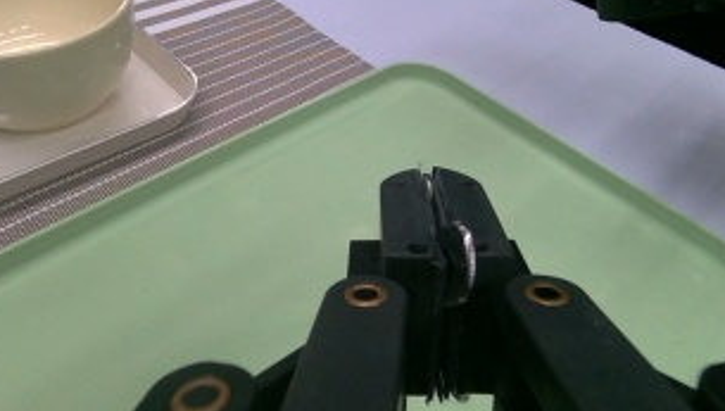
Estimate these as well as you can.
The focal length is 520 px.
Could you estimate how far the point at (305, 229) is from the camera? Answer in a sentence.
Measured from the camera, the point at (305, 229) is 26.7 cm away.
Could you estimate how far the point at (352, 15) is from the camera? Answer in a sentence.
Measured from the camera, the point at (352, 15) is 42.6 cm away.
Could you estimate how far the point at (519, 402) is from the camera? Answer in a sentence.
Measured from the camera, the point at (519, 402) is 7.2 cm away.
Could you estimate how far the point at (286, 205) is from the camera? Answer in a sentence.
Measured from the camera, the point at (286, 205) is 27.5 cm away.
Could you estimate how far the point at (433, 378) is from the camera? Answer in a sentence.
Measured from the camera, the point at (433, 378) is 8.2 cm away.
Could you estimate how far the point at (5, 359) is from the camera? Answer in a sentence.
Measured from the camera, the point at (5, 359) is 20.6 cm away.
